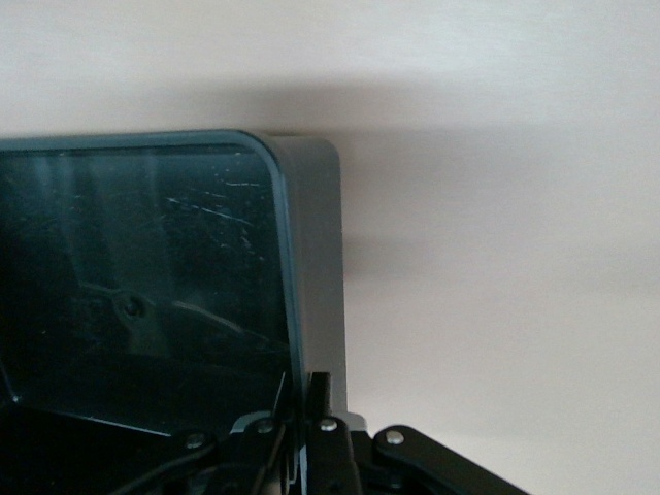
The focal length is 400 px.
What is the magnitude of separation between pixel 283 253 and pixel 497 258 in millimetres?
207

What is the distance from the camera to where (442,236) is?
10.99 inches

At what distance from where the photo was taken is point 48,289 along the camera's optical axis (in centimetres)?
25.5

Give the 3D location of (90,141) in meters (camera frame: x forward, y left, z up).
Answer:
(0.156, 0.096, 0.042)

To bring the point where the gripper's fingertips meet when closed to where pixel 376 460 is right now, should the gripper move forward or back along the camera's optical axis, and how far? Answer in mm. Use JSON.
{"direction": "back", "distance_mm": 56}

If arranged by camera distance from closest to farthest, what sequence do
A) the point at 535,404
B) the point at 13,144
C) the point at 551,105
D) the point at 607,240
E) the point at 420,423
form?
1. the point at 13,144
2. the point at 551,105
3. the point at 607,240
4. the point at 535,404
5. the point at 420,423

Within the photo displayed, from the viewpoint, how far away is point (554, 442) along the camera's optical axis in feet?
1.10

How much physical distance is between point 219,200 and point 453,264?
17.0 centimetres

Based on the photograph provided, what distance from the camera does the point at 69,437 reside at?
10.30 inches

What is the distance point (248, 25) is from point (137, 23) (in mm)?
72

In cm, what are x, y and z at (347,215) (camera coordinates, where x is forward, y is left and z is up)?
(28.2, -1.0, 2.4)

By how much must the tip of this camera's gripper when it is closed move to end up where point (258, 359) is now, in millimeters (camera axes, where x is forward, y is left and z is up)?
(79, 35, -8)

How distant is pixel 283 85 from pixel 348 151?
0.192ft

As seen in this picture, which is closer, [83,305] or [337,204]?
[337,204]

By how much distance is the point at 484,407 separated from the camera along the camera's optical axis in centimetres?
33.2

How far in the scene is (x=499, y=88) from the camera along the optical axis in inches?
9.36

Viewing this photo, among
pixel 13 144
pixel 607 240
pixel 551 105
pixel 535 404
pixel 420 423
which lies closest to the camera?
pixel 13 144

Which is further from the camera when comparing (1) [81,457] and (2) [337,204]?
(1) [81,457]

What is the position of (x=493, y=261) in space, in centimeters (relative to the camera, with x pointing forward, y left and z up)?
(28.1, -11.4, -0.9)

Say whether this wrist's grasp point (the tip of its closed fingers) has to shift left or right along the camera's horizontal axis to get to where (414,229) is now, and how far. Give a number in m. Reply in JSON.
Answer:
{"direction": "right", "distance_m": 0.068}

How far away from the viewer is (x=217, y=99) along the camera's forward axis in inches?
10.32

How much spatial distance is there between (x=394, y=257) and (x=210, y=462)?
8.09 inches

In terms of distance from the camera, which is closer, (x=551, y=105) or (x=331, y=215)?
(x=331, y=215)

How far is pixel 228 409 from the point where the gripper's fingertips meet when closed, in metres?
0.11

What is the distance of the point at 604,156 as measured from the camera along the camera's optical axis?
0.802 feet

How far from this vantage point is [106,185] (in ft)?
0.71

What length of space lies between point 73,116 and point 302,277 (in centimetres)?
25.1
